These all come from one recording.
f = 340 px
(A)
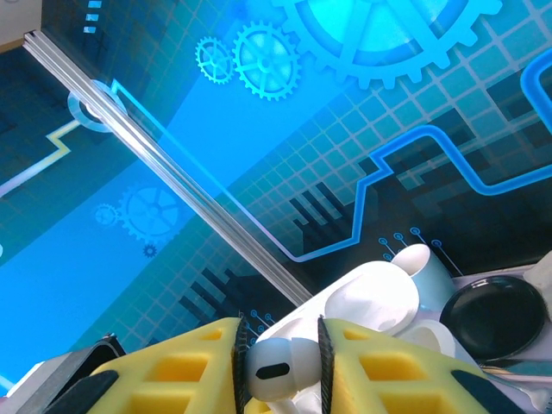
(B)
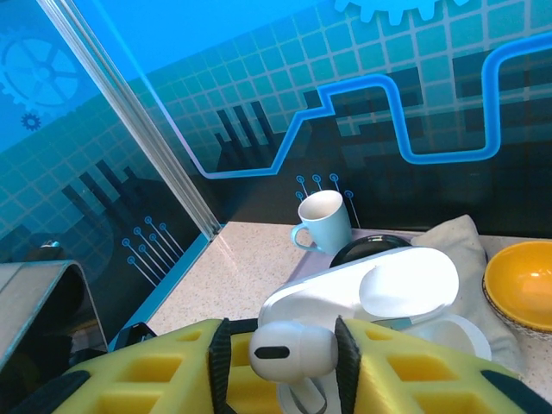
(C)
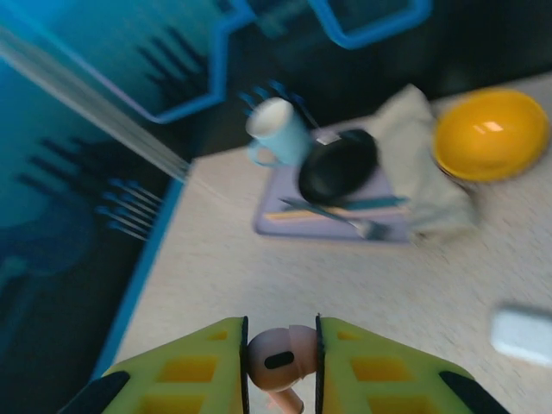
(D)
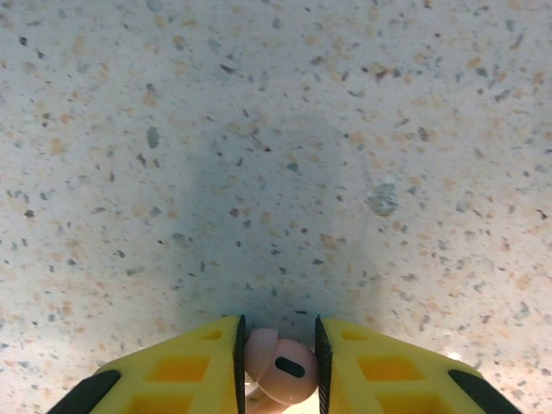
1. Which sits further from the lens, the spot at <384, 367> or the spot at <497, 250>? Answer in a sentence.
Of the spot at <497, 250> and the spot at <384, 367>, the one farther from the camera is the spot at <497, 250>.
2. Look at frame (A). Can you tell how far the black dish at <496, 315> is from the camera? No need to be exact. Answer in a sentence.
The black dish at <496, 315> sits 50 cm from the camera.
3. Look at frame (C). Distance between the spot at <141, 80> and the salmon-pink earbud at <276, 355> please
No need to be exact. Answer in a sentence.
The vector from the spot at <141, 80> to the salmon-pink earbud at <276, 355> has a length of 71 cm.
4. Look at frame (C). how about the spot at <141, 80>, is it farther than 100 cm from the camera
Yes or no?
no
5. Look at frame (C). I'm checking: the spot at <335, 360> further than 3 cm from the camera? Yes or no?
yes
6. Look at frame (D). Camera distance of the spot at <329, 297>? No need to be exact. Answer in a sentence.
From the look of it, the spot at <329, 297> is 9 cm from the camera.
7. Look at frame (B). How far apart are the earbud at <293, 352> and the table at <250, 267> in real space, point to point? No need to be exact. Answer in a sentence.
The estimated distance from the table at <250, 267> to the earbud at <293, 352> is 64 cm.
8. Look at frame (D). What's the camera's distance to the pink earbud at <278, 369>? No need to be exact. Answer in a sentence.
From where the picture was taken, the pink earbud at <278, 369> is about 8 cm away.
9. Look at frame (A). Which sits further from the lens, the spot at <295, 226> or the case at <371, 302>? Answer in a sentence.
Measured from the camera, the farther of the case at <371, 302> and the spot at <295, 226> is the spot at <295, 226>.
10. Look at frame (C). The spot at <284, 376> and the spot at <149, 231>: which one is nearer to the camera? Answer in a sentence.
Weighing the spot at <284, 376> against the spot at <149, 231> for camera distance, the nearer is the spot at <284, 376>.
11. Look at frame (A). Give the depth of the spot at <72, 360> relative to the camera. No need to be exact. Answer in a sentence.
The distance between the lens and the spot at <72, 360> is 11 cm.
